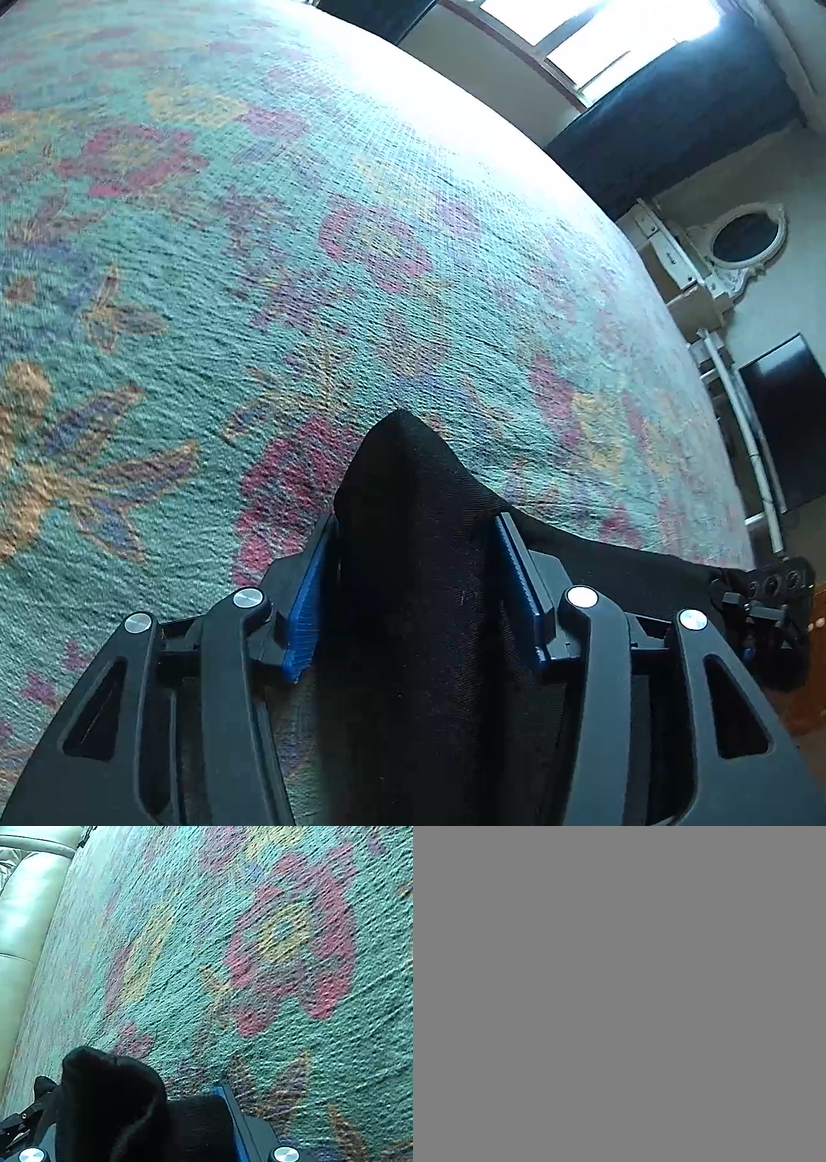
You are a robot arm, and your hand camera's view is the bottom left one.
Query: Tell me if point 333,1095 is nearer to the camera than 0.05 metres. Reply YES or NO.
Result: NO
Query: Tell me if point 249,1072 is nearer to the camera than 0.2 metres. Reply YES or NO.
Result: YES
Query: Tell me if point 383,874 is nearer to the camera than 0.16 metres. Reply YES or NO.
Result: YES
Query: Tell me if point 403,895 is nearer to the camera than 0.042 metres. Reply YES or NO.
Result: NO
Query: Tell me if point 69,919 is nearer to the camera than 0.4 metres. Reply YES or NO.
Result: NO
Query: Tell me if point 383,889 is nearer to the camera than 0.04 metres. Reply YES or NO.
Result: NO
